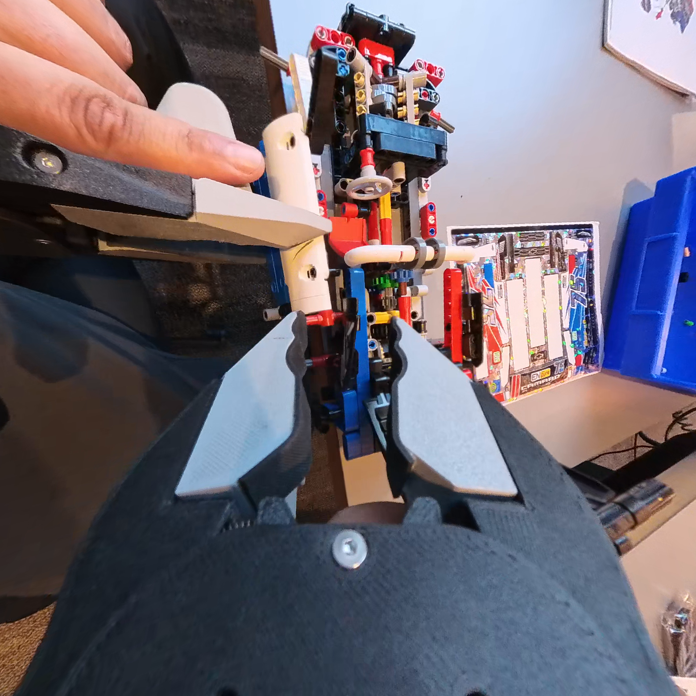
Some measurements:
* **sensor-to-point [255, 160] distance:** 116 millimetres.
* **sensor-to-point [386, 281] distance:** 159 millimetres.
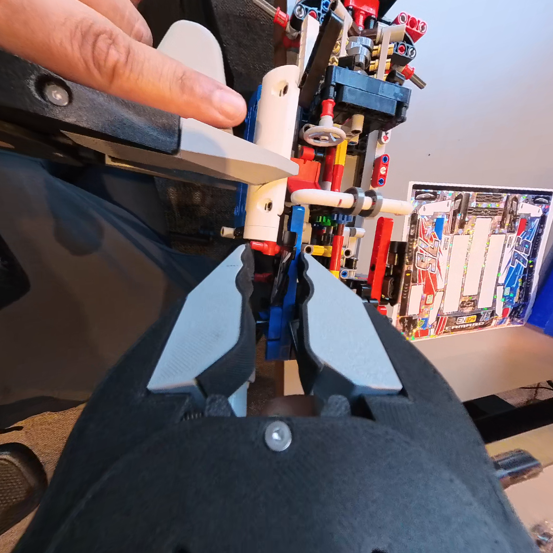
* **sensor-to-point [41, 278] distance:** 229 millimetres.
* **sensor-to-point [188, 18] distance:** 303 millimetres.
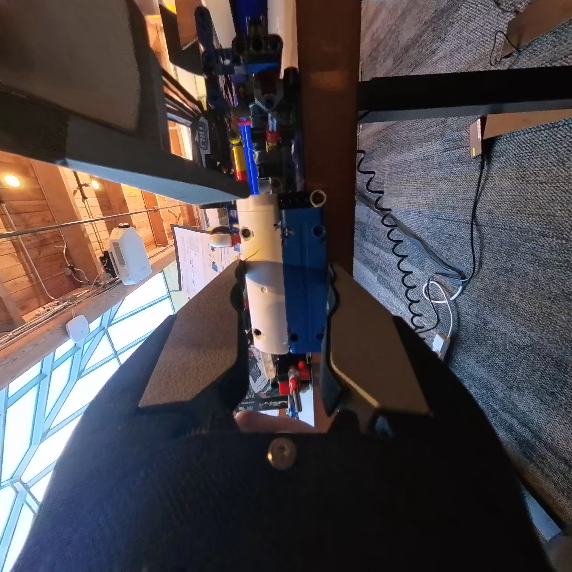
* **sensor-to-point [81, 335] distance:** 2591 millimetres.
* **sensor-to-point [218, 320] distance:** 90 millimetres.
